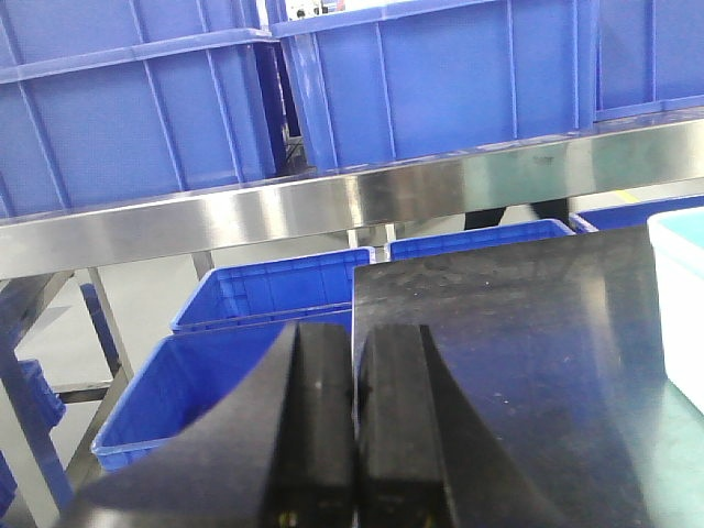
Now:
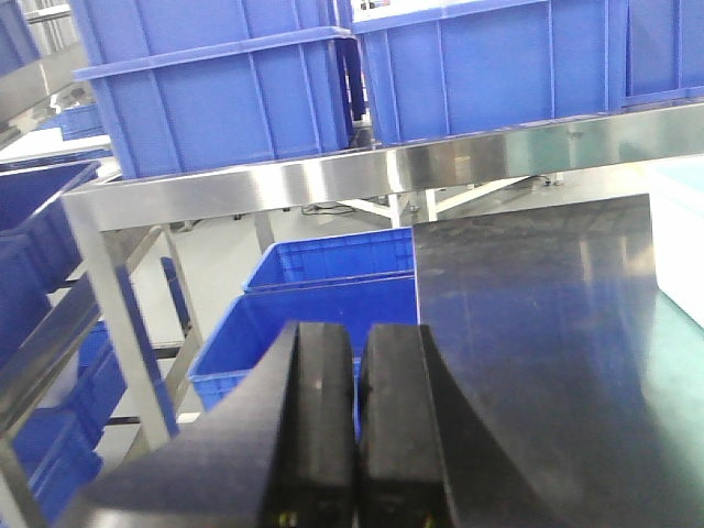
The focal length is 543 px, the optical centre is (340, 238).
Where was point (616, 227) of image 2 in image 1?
[596, 273]
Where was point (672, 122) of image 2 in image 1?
[656, 144]
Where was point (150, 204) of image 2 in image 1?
[24, 250]
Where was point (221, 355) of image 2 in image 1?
[138, 417]
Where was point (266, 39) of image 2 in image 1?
[165, 43]
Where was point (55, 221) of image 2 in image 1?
out of view
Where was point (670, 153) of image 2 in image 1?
[654, 180]
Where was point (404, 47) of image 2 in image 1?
[338, 54]
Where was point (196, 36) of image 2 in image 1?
[76, 40]
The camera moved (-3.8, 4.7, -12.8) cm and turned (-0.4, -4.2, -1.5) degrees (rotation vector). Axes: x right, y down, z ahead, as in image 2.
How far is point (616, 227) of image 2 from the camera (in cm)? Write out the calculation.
Same point in image 1: (596, 273)
Lens distortion: small
Without the rotation = (596, 273) rotated by (0.4, 4.2, 1.5) degrees = (645, 278)
Disparity in y = 278 - 227 = 51 px
Pixels from centre = 278 - 238 = 40 px
Depth = (focal length × move down - pixels from centre × move ahead) / disparity = (543 × 4.7 - 40 × (-12.8)) / 51 = (2552.1 - (-512)) / 51 = 3064.1 / 51 = 60.1 cm
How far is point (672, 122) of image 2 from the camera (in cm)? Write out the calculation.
Same point in image 1: (656, 144)
Lens distortion: small
Without the rotation = (656, 144) rotated by (0.4, 4.2, 1.5) degrees = (715, 145)
Disparity in x = 715 - 672 = 43 px
Pixels from centre = 715 - 340 = 375 px
Depth = (focal length × move right - pixels from centre × move ahead) / disparity = (543 × (-3.8) - 375 × (-12.8)) / 43 = (-2063.4 - (-4800)) / 43 = 2736.6 / 43 = 63.6 cm
